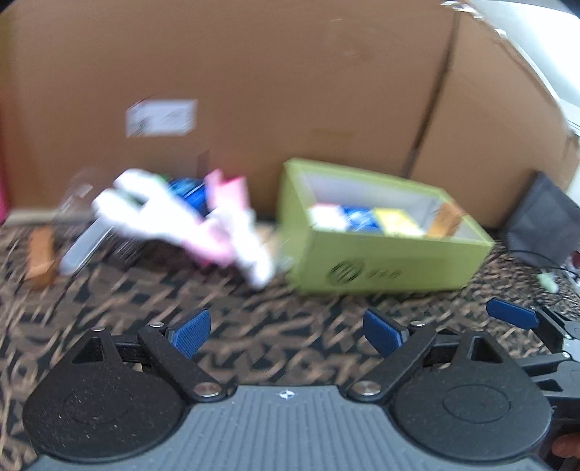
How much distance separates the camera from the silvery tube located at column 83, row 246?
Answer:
24.2 cm
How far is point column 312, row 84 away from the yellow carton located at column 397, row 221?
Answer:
23.1 cm
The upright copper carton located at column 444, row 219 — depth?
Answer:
33.2 cm
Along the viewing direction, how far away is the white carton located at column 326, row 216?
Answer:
34.8 cm
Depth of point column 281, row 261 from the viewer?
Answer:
31.0 cm
